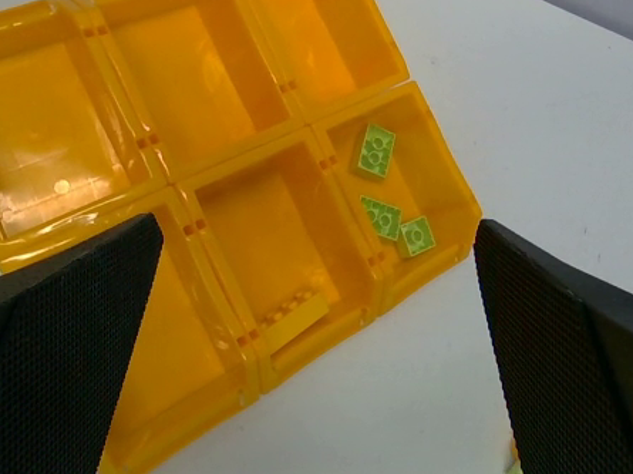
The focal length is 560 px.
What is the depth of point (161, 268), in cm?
45.3
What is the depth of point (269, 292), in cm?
48.6
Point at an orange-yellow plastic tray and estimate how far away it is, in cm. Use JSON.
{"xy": [206, 94], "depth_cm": 50.5}
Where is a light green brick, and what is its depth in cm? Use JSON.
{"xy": [416, 241], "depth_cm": 54.2}
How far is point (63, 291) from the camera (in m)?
0.099
